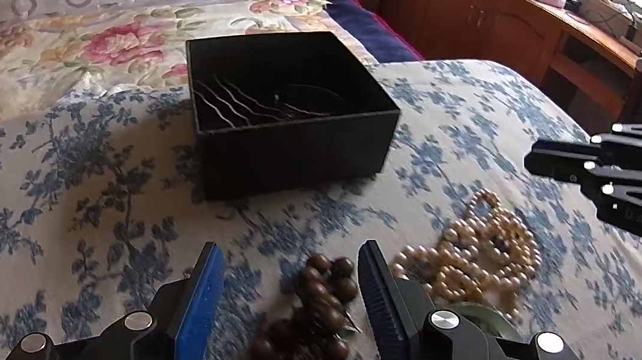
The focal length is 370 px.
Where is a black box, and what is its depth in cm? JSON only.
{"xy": [267, 155], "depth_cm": 21.8}
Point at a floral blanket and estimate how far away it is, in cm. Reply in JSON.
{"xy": [59, 217], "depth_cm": 21.0}
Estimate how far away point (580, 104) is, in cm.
127.0
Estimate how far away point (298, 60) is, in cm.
31.6
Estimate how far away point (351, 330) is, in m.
0.18
